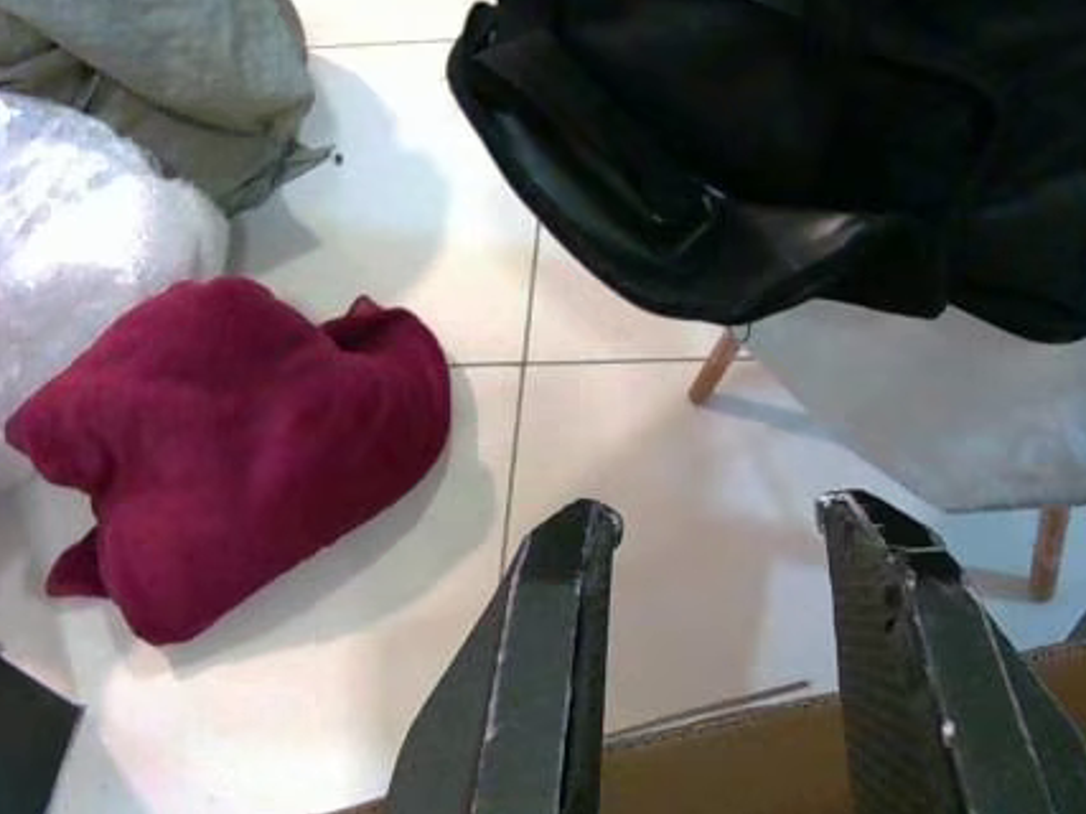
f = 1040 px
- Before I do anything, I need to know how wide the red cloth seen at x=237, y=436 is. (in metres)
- 0.327 metres wide.
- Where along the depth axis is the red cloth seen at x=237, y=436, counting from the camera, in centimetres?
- It's 82.7 centimetres away.
